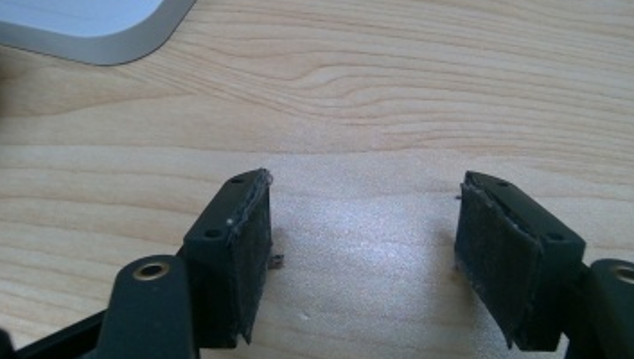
Work out how far the spot at (525, 153) is from the camera's viewpoint.
122 mm.
What's the distance between the spot at (11, 142) and the spot at (146, 130)?
42 mm.
Depth reading at the spot at (18, 189)?
120 mm.
Would you say the spot at (519, 331) or the spot at (146, 130) is farther from the camera?
The spot at (146, 130).
From the camera, how far is the spot at (11, 142)?
128 mm.
Range to the spot at (198, 169)?
122 mm.
